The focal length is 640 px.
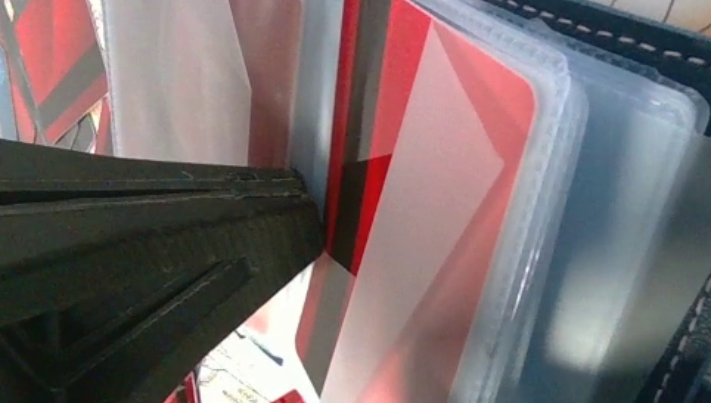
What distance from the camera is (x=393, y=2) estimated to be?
3.78 inches

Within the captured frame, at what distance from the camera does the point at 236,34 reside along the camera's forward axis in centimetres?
13.2

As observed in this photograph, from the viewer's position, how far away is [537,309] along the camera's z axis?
0.280 feet

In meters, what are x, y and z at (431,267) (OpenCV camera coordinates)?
(0.012, 0.010, 0.096)

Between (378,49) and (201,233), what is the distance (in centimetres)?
4.3

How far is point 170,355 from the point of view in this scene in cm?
12.2

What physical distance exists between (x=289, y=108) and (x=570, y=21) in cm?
6.2

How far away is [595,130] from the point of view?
0.075 metres

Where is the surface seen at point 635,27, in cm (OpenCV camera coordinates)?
(3.4, -2.1, 7.5)

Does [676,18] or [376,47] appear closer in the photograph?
[676,18]

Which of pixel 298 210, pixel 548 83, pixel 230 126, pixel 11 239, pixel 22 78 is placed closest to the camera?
pixel 548 83

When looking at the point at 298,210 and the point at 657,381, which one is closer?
the point at 657,381

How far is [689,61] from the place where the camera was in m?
0.071

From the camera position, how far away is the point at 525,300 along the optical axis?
0.083m

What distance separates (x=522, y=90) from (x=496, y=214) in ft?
0.055

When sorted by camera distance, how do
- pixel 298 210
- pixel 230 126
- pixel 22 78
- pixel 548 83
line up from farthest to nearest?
pixel 22 78 → pixel 230 126 → pixel 298 210 → pixel 548 83

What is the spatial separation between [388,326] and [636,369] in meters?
0.041

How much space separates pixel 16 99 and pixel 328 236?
0.270 m

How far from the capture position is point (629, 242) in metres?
0.076

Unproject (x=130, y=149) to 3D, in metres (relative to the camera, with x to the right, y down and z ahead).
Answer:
(-0.056, -0.013, 0.166)

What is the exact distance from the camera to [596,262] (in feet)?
0.261

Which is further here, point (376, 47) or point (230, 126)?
point (230, 126)

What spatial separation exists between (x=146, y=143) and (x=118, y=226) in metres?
0.062
